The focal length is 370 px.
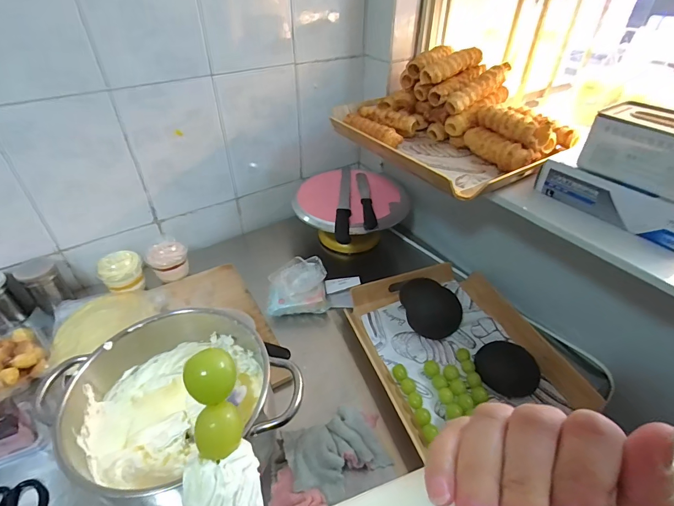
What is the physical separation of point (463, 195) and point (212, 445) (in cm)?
52.9

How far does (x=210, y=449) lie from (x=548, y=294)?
74.9 cm

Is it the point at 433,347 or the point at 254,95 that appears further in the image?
the point at 254,95

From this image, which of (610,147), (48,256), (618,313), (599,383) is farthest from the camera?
(48,256)

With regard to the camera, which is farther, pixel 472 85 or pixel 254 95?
pixel 254 95

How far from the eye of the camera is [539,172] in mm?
622

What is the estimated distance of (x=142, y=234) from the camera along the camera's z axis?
875mm

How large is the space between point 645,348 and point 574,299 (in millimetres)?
129

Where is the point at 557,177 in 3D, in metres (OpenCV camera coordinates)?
(0.358, -0.122, 0.597)

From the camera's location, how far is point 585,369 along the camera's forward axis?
717mm

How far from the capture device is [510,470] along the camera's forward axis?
14.5cm

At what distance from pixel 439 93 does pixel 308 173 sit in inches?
17.41

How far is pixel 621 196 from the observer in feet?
1.760

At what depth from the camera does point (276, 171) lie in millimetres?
999

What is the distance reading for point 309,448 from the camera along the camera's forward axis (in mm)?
548

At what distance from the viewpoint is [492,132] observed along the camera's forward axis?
27.18 inches

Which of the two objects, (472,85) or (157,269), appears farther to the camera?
(157,269)

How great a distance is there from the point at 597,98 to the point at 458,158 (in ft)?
1.373

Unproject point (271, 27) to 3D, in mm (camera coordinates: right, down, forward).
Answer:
(-143, -490, 800)

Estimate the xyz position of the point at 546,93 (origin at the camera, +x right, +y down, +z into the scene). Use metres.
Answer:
(0.686, -0.520, 1.205)

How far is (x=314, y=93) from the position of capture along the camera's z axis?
3.067 ft

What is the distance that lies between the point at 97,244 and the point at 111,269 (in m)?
0.124

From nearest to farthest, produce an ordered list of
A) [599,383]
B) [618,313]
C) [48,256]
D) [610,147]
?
[610,147] → [618,313] → [599,383] → [48,256]
